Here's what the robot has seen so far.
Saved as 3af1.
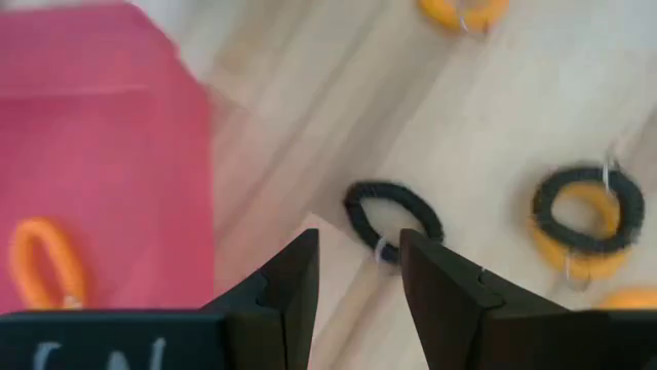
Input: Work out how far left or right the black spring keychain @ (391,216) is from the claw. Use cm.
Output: 2.4 cm to the right
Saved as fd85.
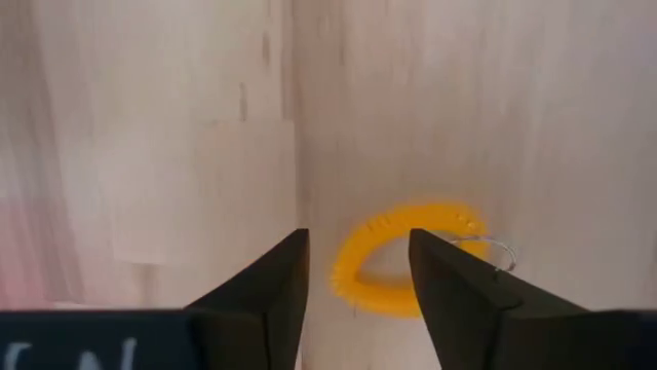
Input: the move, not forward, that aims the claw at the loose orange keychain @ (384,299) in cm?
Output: 1.3 cm to the right; 4.1 cm down
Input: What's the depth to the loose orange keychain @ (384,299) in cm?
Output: ~14.7 cm
